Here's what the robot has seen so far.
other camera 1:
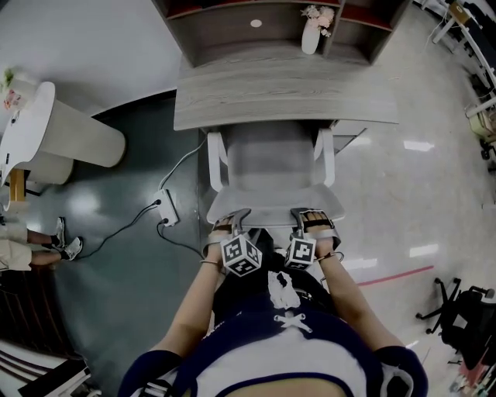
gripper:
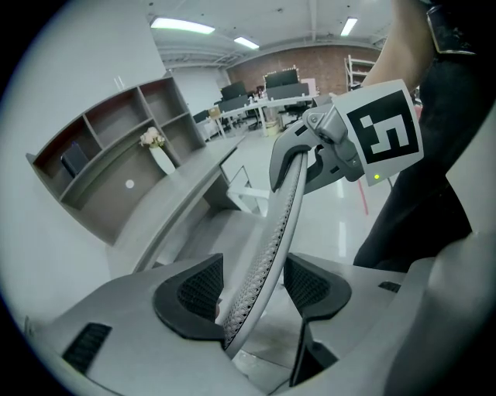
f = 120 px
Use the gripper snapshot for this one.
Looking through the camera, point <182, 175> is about 54.4 cm away.
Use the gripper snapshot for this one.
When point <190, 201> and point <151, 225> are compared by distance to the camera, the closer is point <151, 225>.
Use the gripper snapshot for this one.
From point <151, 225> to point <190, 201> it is 17.4 cm.
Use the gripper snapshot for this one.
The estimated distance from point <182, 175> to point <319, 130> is 61.1 cm.
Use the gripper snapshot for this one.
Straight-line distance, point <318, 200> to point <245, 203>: 69.2 cm.
